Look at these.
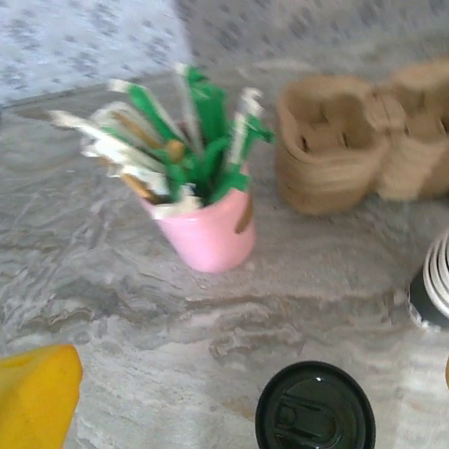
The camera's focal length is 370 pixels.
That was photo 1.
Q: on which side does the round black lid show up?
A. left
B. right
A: B
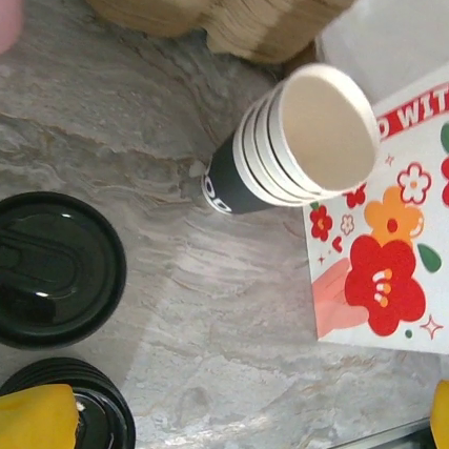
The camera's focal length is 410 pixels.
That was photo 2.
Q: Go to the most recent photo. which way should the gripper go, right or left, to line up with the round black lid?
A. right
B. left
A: B
